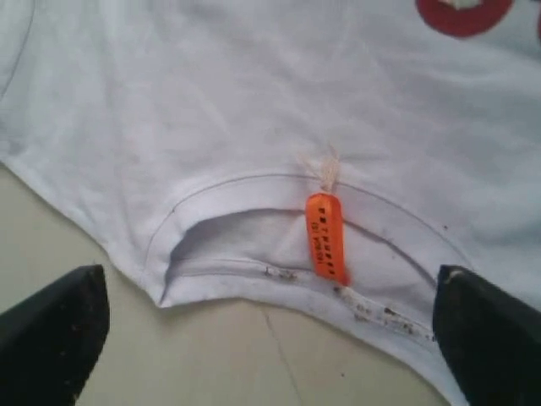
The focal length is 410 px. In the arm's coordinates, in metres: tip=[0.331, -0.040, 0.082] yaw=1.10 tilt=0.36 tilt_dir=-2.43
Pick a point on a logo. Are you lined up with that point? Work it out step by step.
Logo: at (464, 13)
Spot straight below the gripper: (331, 212)
Offset right in the image ≈ 0.050 m
Offset up in the image ≈ 0.088 m
Image right, in the arm's axes = (cos(yaw), sin(yaw)) = (cos(1.10), sin(1.10)) = (0.454, 0.891)
Image up, in the arm's axes = (-sin(yaw), cos(yaw)) = (-0.891, 0.454)
Move = offset right × image right + offset up × image up = 0.050 × (0.454, 0.891) + 0.088 × (-0.891, 0.454) = (-0.056, 0.085) m
Goal = tip + move = (0.331, -0.040) + (-0.056, 0.085) = (0.275, 0.045) m
Distance to move = √((-0.056)² + 0.085²) = 0.102 m
Lined up (within 0.02 m)? 0.102 ≥ 0.02, so no
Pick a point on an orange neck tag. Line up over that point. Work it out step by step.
Orange neck tag: at (327, 238)
Spot straight below the gripper: (331, 212)
Offset right in the image ≈ -0.002 m
Offset up in the image ≈ -0.014 m
Image right, in the arm's axes = (cos(yaw), sin(yaw)) = (cos(1.10), sin(1.10)) = (0.454, 0.891)
Image up, in the arm's axes = (-sin(yaw), cos(yaw)) = (-0.891, 0.454)
Move = offset right × image right + offset up × image up = -0.002 × (0.454, 0.891) + (-0.014) × (-0.891, 0.454) = (0.012, -0.008) m
Goal = tip + move = (0.331, -0.040) + (0.012, -0.008) = (0.343, -0.048) m
Distance to move = √(0.012² + (-0.008)²) = 0.014 m
Lined up already (within 0.02 m)? 0.014 < 0.02, so yes
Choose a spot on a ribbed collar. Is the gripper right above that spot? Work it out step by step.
Ribbed collar: at (254, 271)
Spot straight below the gripper: (331, 212)
Offset right in the image ≈ -0.046 m
Offset up in the image ≈ -0.044 m
Image right, in the arm's axes = (cos(yaw), sin(yaw)) = (cos(1.10), sin(1.10)) = (0.454, 0.891)
Image up, in the arm's axes = (-sin(yaw), cos(yaw)) = (-0.891, 0.454)
Move = offset right × image right + offset up × image up = -0.046 × (0.454, 0.891) + (-0.044) × (-0.891, 0.454) = (0.018, -0.061) m
Goal = tip + move = (0.331, -0.040) + (0.018, -0.061) = (0.349, -0.101) m
Distance to move = √(0.018² + (-0.061)²) = 0.064 m
Lined up (within 0.02 m)? 0.064 ≥ 0.02, so no
